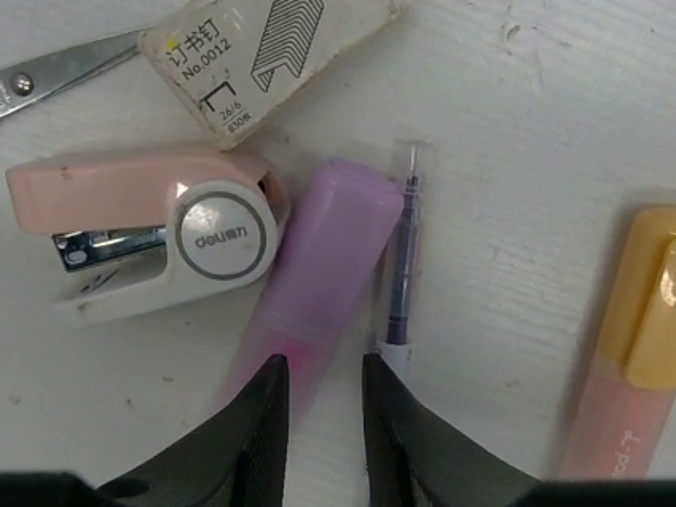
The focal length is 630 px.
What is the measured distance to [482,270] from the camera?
169 mm

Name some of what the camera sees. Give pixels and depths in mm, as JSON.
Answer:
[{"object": "orange-capped marker", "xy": [646, 334], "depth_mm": 156}, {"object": "pink stapler", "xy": [152, 238], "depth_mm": 149}, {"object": "purple marker", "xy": [327, 244], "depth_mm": 150}, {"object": "staple box", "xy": [273, 37], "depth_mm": 138}, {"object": "thin pen", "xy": [399, 252], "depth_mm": 165}]

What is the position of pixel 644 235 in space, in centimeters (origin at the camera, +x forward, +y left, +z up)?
(15.4, -7.5, 0.4)

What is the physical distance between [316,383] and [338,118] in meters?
0.071

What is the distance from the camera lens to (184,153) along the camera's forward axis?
0.143 m

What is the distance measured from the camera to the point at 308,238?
15.0 centimetres

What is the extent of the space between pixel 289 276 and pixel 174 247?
0.093 feet

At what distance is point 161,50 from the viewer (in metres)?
0.139

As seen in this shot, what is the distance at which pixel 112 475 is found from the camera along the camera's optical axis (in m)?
0.198

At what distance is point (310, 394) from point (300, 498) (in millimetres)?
45

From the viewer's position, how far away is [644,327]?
15.5cm

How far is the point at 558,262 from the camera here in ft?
0.550

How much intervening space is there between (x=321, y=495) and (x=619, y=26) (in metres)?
0.156

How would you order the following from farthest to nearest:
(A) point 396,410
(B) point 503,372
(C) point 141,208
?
1. (B) point 503,372
2. (C) point 141,208
3. (A) point 396,410

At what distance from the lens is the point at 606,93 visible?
0.153m

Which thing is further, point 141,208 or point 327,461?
point 327,461

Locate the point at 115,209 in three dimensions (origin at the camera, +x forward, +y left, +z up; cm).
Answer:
(14.5, 5.1, 1.0)

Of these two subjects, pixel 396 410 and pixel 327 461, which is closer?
pixel 396 410
